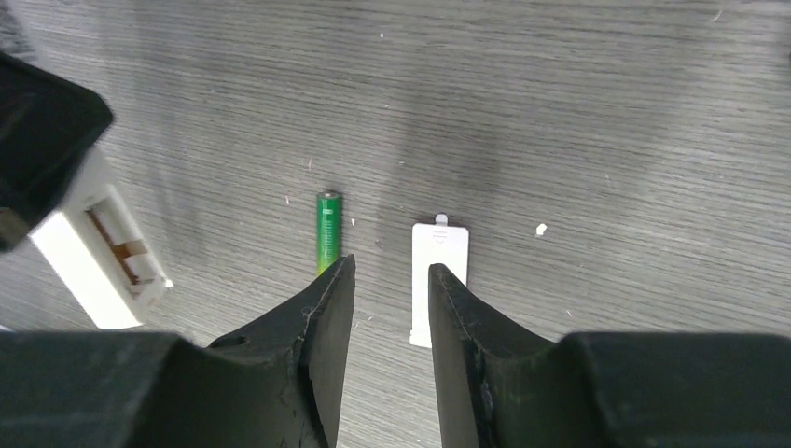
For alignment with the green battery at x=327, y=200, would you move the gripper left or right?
It's left for the green battery at x=327, y=200.
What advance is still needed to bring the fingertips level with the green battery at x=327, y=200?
The green battery at x=327, y=200 is 4.0 centimeters ahead.
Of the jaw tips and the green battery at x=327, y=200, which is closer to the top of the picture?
The green battery at x=327, y=200 is nearer the top of the picture than the jaw tips.
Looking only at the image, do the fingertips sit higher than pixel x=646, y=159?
No.
